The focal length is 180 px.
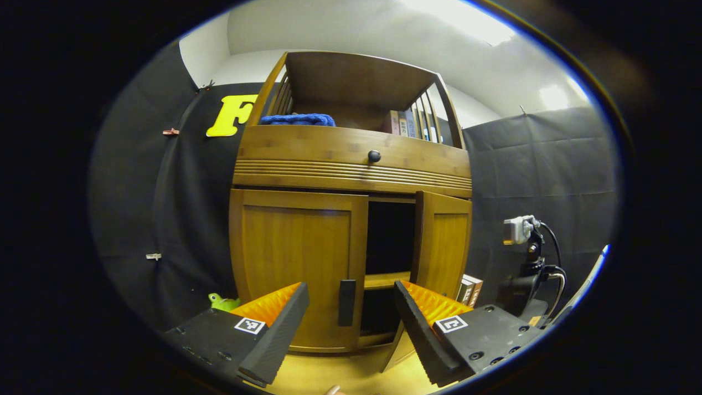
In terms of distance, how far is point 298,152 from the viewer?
340 mm

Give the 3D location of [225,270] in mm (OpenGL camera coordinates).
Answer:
(-602, -393, -627)

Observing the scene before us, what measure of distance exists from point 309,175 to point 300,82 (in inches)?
24.44

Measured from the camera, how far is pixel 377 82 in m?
0.632

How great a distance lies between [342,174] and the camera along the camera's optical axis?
0.348 metres

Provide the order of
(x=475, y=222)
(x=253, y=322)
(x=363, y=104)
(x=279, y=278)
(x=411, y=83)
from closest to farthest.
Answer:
(x=253, y=322)
(x=279, y=278)
(x=411, y=83)
(x=363, y=104)
(x=475, y=222)

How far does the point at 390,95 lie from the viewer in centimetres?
71.7

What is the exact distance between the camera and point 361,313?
33.9 centimetres

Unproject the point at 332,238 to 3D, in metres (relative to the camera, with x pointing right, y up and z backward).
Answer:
(-0.037, -0.092, -0.341)

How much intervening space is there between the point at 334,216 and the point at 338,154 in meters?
0.143

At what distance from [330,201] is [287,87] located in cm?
63.3

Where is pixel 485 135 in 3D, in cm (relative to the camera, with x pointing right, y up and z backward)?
(108.9, 57.5, -104.9)

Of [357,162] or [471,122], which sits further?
[471,122]

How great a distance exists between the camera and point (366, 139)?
37.2 centimetres

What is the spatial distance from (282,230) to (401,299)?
26.8 centimetres

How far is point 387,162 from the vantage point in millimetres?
369

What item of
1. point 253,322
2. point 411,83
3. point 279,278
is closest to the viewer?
point 253,322

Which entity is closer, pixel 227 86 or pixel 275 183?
pixel 275 183

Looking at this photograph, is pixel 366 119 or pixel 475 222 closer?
pixel 366 119

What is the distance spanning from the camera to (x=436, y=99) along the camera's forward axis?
4.135ft

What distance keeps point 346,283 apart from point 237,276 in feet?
0.752

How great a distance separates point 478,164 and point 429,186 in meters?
1.132

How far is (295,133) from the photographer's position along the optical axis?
1.136 ft
